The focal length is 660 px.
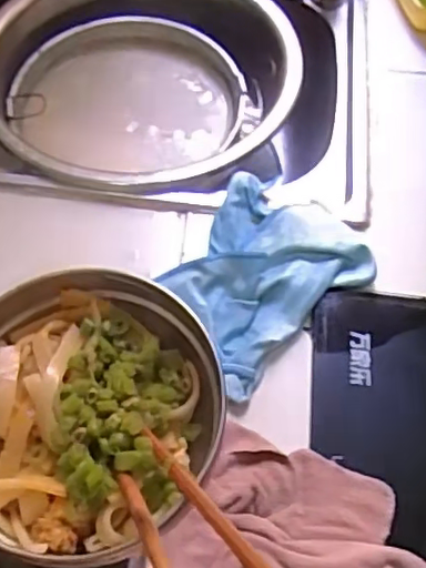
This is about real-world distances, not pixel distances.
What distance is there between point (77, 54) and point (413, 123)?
0.380 metres

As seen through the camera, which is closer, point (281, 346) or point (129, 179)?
point (281, 346)

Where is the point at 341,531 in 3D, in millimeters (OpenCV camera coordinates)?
(86, 169, 473)

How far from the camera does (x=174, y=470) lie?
0.299m

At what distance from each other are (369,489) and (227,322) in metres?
0.159

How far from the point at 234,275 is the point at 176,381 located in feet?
0.697

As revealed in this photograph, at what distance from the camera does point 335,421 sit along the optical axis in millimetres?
527

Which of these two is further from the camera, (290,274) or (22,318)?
(290,274)

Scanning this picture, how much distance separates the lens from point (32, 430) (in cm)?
32.8

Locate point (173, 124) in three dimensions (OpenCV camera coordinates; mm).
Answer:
(-45, -177, 716)

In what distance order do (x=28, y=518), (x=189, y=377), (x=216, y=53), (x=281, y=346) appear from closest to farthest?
(x=28, y=518) < (x=189, y=377) < (x=281, y=346) < (x=216, y=53)

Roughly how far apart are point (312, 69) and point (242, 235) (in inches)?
10.85

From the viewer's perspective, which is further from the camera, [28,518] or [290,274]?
[290,274]

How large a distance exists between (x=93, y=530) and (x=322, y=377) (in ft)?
0.884

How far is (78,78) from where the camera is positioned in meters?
0.727

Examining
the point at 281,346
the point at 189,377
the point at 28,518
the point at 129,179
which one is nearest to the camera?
the point at 28,518

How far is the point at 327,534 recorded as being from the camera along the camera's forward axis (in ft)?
1.547

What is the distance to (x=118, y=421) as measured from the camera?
12.60 inches

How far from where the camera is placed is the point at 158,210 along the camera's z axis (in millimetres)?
598

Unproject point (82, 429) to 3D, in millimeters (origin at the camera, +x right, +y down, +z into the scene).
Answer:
(-64, 70, 318)

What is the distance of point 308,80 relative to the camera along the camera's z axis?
75.1 cm

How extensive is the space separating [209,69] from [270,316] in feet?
1.130

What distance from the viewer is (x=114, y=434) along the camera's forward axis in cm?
31.7
